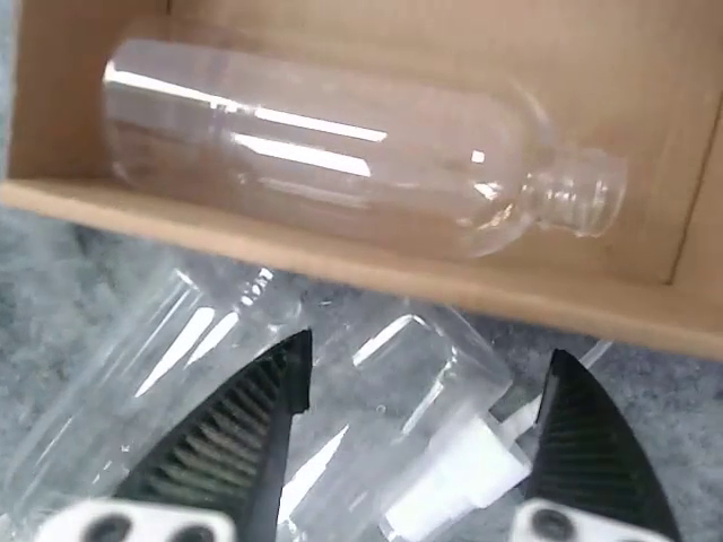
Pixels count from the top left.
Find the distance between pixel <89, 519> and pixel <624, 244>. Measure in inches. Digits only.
5.4

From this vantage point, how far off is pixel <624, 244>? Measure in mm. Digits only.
143

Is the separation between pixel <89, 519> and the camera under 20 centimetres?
yes

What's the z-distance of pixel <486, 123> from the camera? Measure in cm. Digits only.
14.7

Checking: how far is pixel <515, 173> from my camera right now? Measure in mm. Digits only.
145

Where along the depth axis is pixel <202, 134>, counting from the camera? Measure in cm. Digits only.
15.8

